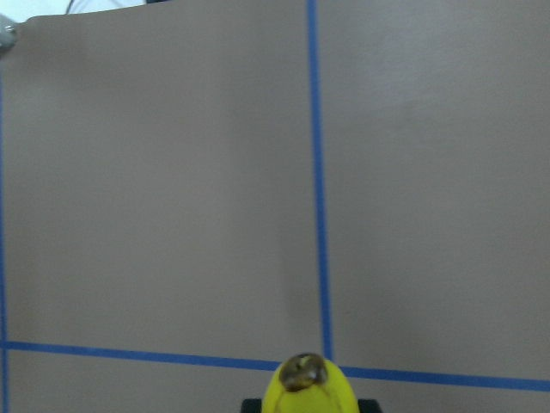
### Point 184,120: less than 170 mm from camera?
No

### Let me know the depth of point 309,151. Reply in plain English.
I'd say 393 mm.

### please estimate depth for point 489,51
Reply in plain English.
Maybe 351 mm.

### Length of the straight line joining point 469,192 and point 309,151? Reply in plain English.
About 151 mm, straight-line.

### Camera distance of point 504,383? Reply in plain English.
It's 345 mm away.

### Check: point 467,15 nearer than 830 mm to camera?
Yes

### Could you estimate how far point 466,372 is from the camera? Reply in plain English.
Approximately 354 mm.

